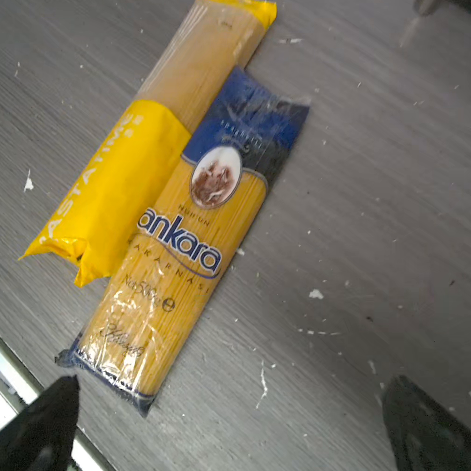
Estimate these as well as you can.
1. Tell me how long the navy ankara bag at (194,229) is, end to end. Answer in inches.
10.1 in end to end.
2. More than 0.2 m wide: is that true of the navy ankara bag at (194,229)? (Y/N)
N
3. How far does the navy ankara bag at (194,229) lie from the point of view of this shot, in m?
Roughly 0.254 m from the viewpoint.
